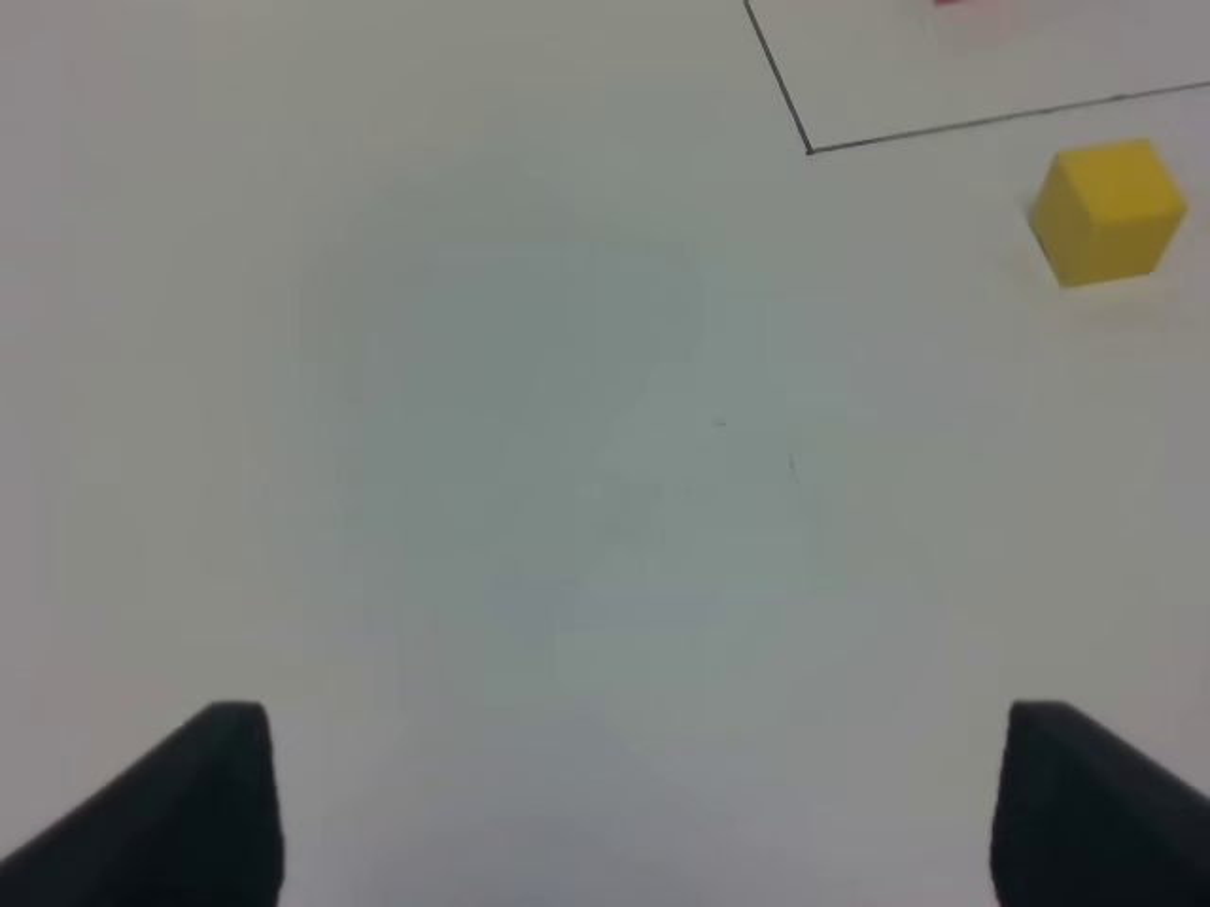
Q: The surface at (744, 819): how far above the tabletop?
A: 0.0 in
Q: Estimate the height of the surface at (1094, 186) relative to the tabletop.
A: 1.3 in
